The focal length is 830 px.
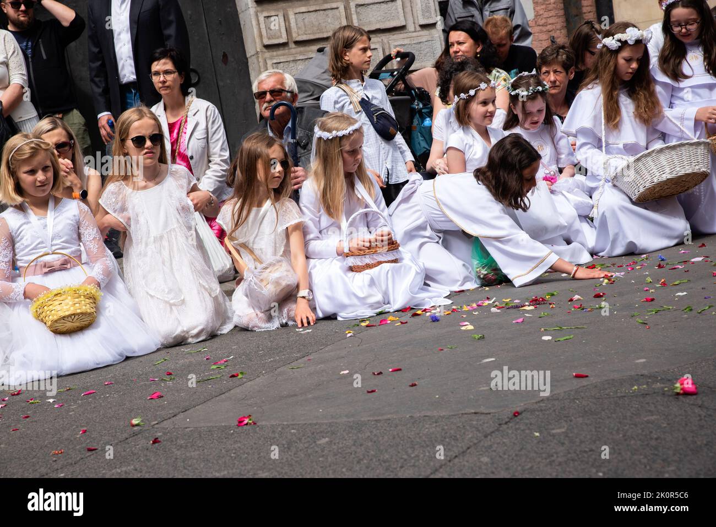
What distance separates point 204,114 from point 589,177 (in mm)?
3469

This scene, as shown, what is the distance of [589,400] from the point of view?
3160 mm

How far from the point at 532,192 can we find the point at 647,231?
107 cm

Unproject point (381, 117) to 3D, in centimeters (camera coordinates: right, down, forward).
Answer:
(21, -128, 731)

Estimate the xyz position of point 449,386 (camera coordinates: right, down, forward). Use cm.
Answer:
(40, 54, 366)

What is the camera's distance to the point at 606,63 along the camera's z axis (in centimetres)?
728

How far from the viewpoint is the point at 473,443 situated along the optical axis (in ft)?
9.49

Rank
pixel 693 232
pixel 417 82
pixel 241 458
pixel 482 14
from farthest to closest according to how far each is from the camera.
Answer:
pixel 482 14, pixel 417 82, pixel 693 232, pixel 241 458

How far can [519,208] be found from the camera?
631cm

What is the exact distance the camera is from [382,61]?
8477mm

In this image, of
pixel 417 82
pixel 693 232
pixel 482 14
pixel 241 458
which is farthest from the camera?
pixel 482 14

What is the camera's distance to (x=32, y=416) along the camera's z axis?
169 inches

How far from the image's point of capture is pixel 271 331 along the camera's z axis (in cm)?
583

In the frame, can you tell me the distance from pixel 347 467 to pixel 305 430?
0.50 m

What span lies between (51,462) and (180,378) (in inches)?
50.8

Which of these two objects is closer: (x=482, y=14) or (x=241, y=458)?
(x=241, y=458)

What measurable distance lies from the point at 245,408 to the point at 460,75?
4.26 metres

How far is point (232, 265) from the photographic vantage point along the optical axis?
7855mm

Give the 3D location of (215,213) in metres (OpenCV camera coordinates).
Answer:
(-1.17, -0.41, 6.82)

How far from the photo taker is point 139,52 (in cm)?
810

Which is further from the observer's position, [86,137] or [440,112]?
[86,137]

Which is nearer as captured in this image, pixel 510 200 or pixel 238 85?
pixel 510 200
